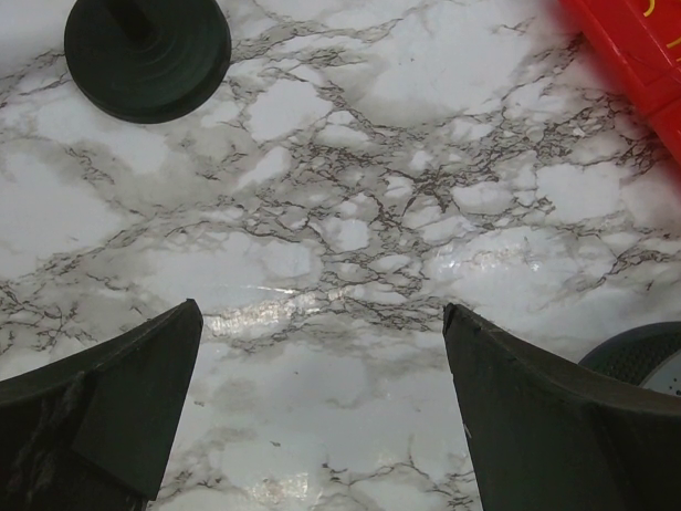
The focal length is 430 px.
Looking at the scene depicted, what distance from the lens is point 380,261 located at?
28.3cm

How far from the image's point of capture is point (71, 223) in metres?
0.284

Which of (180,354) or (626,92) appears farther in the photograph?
(626,92)

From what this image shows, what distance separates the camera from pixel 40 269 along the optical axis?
0.279 meters

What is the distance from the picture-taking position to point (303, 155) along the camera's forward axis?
293mm

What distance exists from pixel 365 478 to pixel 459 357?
167 millimetres

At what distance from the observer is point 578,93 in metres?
0.302

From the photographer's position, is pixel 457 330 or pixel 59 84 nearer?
pixel 457 330

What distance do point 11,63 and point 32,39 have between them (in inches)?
0.88

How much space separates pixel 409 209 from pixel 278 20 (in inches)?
6.47

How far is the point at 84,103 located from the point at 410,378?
0.943 ft

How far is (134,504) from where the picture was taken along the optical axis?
0.103 meters

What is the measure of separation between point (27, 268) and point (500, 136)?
327 mm

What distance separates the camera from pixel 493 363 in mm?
105

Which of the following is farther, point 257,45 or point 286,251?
point 257,45

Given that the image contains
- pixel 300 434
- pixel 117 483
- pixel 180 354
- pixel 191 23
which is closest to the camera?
pixel 117 483

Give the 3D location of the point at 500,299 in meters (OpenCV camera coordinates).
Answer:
(0.104, 0.028, 0.280)

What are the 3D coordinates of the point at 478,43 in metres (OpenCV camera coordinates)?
(0.097, -0.150, 0.306)

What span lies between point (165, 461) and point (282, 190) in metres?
0.197

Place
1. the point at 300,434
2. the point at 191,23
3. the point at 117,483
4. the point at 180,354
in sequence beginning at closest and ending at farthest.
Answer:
the point at 117,483
the point at 180,354
the point at 300,434
the point at 191,23

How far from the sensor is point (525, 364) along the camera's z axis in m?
0.092

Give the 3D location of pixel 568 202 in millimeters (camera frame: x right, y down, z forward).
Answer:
(153, -35, 290)

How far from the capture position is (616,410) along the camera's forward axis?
6.0 cm
